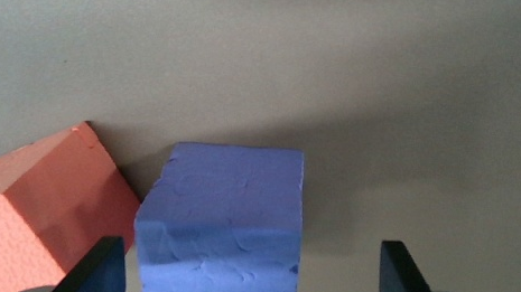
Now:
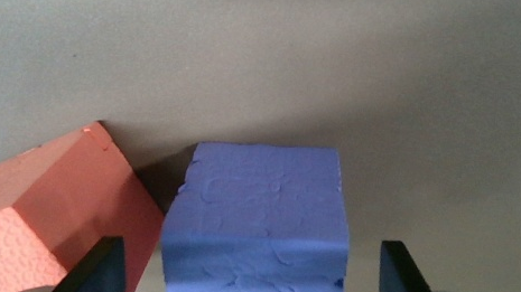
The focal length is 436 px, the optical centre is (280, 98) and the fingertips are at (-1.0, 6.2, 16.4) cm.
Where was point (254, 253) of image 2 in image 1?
[218, 240]
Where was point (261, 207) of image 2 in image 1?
[227, 200]
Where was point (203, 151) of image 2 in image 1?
[179, 150]
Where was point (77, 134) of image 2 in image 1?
[66, 133]
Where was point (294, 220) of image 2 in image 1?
[254, 212]
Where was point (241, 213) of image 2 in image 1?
[208, 204]
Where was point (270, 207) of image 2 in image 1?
[235, 200]
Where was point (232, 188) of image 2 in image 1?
[203, 183]
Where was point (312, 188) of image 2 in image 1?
[274, 184]
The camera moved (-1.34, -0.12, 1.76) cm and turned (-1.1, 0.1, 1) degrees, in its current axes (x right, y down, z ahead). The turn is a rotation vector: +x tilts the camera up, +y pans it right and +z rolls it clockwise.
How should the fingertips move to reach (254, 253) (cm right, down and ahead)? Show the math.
Match in image 1: (218, 240)
Lens distortion: small
Corrected for the turn = (218, 240) rotated by (1.1, -0.1, -1) degrees = (220, 232)
Shift in x = 220 - 254 = -34 px
Pixels from centre = 220 - 280 = -60 px
Depth = (focal length · move right - pixels from centre · move ahead) / shift = (436 · (-1.34) - (-60) · 1.76) / (-34) = (-584.24 - (-105.6)) / (-34) = -478.64 / (-34) = 14.1 cm
Right of the camera = (x - centre x) · depth / focal length = (254 - 280) · 14.1 / 436 = -0.8 cm
Down from the camera = (y - centre y) · depth / focal length = (253 - 98) · 14.1 / 436 = 5.0 cm
From the fingertips = (right, down, depth) - fingertips = (-0.8, 5.0, 14.1) - (-1.0, 6.2, 16.4) = (0.2, -1.2, -2.3) cm
Between the fingers? maybe
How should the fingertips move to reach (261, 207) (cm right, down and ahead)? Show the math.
Match in image 1: (227, 200)
Lens distortion: small
Corrected for the turn = (227, 200) rotated by (1.1, -0.1, -1) degrees = (228, 192)
Shift in x = 228 - 261 = -33 px
Pixels from centre = 228 - 280 = -52 px
Depth = (focal length · move right - pixels from centre · move ahead) / shift = (436 · (-1.34) - (-52) · 1.76) / (-33) = (-584.24 - (-91.52)) / (-33) = -492.72 / (-33) = 14.9 cm
Right of the camera = (x - centre x) · depth / focal length = (261 - 280) · 14.9 / 436 = -0.6 cm
Down from the camera = (y - centre y) · depth / focal length = (207 - 98) · 14.9 / 436 = 3.7 cm
From the fingertips = (right, down, depth) - fingertips = (-0.6, 3.7, 14.9) - (-1.0, 6.2, 16.4) = (0.4, -2.5, -1.5) cm
Between the fingers? no
